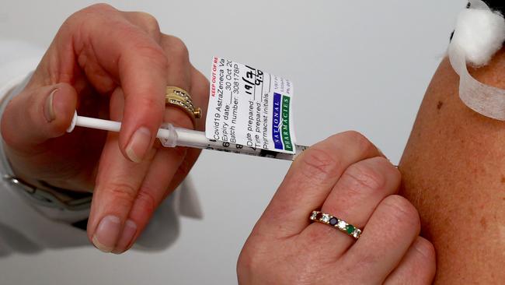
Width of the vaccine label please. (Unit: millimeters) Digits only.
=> 32
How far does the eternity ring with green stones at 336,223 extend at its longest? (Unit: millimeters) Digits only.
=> 18
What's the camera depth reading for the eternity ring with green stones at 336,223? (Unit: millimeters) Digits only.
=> 310
